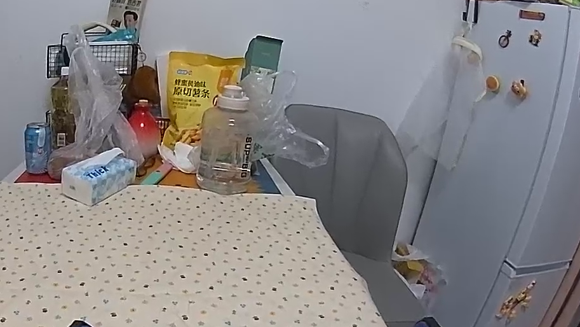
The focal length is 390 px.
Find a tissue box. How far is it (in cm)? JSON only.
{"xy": [99, 175], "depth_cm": 69.5}
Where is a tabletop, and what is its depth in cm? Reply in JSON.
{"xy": [157, 289], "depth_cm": 50.8}
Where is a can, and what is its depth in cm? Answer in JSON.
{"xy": [37, 147], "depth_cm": 77.5}
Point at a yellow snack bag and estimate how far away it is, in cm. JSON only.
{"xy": [195, 92], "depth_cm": 97.8}
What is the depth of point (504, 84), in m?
1.05
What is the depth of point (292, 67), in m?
1.21
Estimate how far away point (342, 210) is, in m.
1.29
